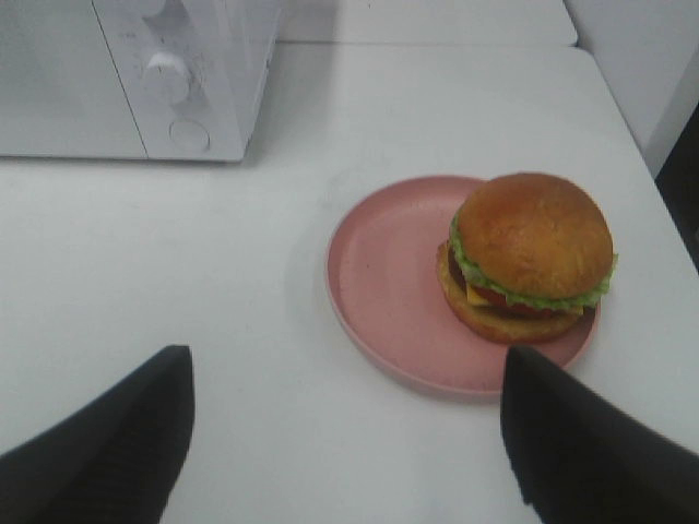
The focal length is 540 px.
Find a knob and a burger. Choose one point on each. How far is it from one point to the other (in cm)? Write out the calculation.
Knob: pixel (166, 73), depth ≈ 44.0 cm
Burger: pixel (528, 259), depth ≈ 35.5 cm
Gap across the image ≈ 30.0 cm
Depth gap = 44.0 − 35.5 = 8.5 cm
Straight-line distance = √(gap across the image² + depth gap²) = √(30.0² + 8.5²) = 31.2 cm
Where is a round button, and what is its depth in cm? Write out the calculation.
Position in the image: (188, 133)
Edges: (170, 135), (209, 135)
Span in the image = 209 − 170 = 39 px
Real span ≈ 3.6 cm
Distance = focal length × real span ÷ span in the image = 540 × 3.6 ÷ 39 = 49.8 cm
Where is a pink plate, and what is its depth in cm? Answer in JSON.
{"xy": [389, 305], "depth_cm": 43.5}
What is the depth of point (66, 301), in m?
0.445
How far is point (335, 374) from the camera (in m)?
0.403
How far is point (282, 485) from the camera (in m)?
0.356
